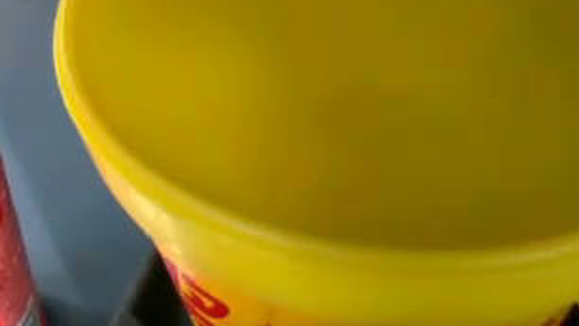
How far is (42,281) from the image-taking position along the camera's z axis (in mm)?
360

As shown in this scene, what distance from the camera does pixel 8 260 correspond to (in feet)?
0.84

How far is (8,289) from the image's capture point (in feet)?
0.87

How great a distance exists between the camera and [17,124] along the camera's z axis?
44.4cm

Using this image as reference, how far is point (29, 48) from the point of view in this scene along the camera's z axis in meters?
0.51

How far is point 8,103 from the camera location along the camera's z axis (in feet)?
1.50

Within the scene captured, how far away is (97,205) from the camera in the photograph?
1.322 feet

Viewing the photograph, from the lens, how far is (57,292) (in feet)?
1.16
